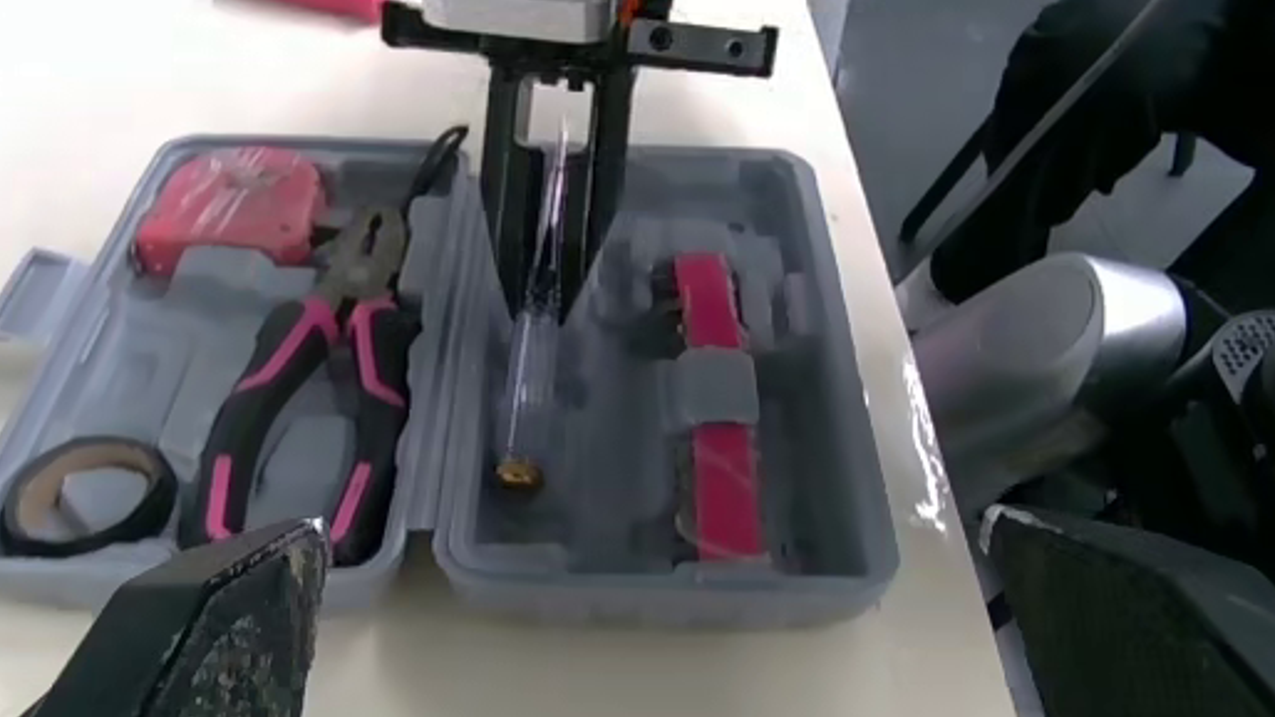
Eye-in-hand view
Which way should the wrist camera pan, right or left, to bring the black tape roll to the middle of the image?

left

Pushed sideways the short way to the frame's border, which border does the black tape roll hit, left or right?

left

